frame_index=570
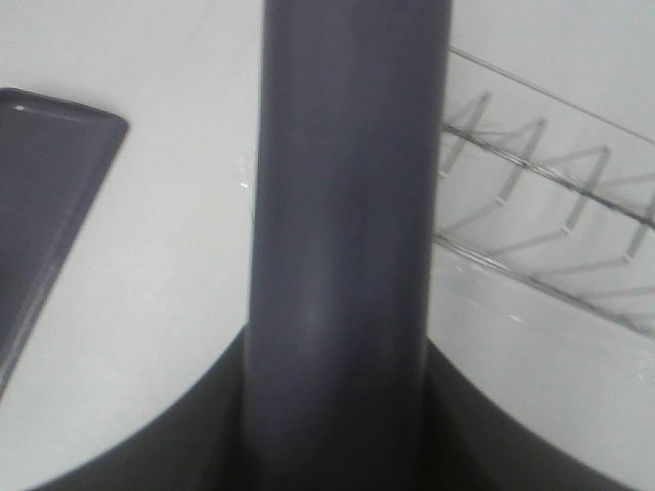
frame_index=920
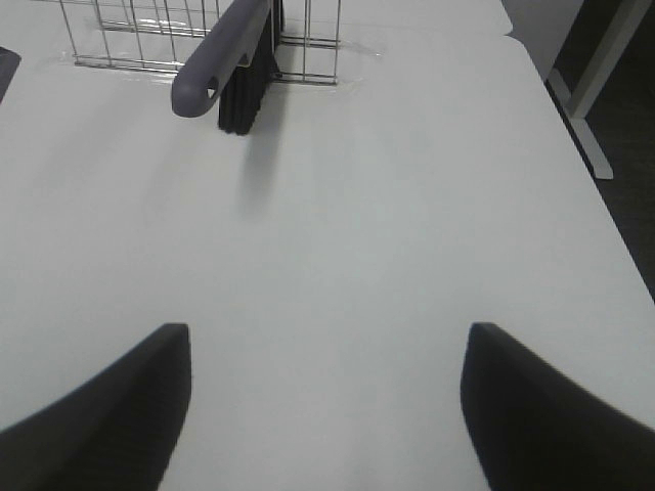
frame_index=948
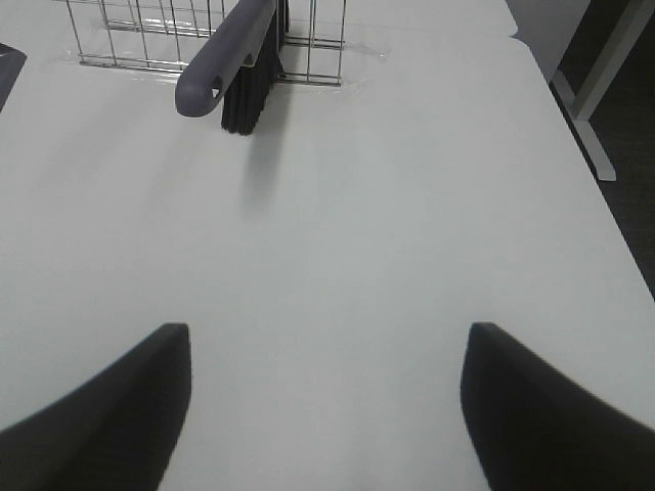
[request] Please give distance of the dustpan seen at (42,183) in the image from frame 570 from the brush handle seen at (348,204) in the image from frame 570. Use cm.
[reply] The distance separating the dustpan seen at (42,183) in the image from frame 570 and the brush handle seen at (348,204) in the image from frame 570 is roughly 33.3 centimetres.
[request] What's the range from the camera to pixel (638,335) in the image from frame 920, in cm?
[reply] Looking through the camera, pixel (638,335) in the image from frame 920 is about 40.5 centimetres away.
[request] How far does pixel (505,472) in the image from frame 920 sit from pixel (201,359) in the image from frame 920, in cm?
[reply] Going straight from pixel (201,359) in the image from frame 920 to pixel (505,472) in the image from frame 920 covers 29.3 centimetres.
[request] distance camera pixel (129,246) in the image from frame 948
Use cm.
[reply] Looking through the camera, pixel (129,246) in the image from frame 948 is about 42.2 centimetres away.
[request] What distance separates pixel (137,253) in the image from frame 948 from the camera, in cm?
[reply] Seen from the camera, pixel (137,253) in the image from frame 948 lies at a depth of 41.8 centimetres.
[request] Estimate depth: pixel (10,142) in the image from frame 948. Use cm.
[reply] Relative to the camera, pixel (10,142) in the image from frame 948 sits at a depth of 48.8 centimetres.
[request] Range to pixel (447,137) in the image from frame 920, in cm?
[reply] Looking through the camera, pixel (447,137) in the image from frame 920 is about 55.1 centimetres away.
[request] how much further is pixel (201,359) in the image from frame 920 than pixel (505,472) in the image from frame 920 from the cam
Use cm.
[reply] Along the depth axis, pixel (201,359) in the image from frame 920 lies beyond pixel (505,472) in the image from frame 920 by 26.2 centimetres.
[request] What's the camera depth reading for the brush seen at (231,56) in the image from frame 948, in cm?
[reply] The distance between the lens and the brush seen at (231,56) in the image from frame 948 is 38.3 centimetres.
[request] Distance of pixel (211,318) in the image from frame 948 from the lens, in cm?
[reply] Along the camera's viewing axis, pixel (211,318) in the image from frame 948 is 38.3 centimetres out.
